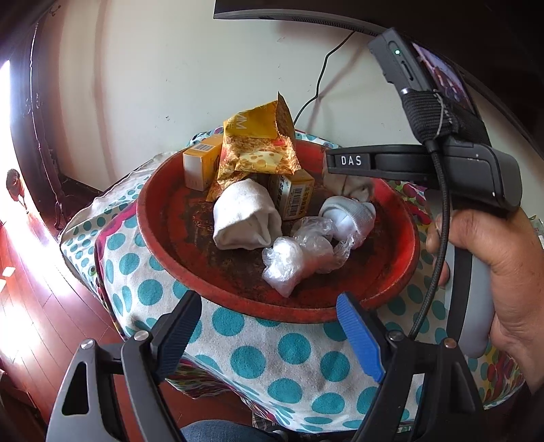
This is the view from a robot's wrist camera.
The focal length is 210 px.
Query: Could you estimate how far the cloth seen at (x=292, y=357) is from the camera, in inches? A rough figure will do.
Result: 5
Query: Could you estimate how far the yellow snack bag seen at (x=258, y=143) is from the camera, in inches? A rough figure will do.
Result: 8
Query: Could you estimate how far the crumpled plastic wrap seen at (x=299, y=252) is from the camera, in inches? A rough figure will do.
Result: 6
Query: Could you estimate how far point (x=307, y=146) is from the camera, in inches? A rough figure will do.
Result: 14
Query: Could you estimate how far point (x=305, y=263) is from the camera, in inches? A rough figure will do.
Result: 6
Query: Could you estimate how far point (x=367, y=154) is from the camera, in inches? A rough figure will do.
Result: 4
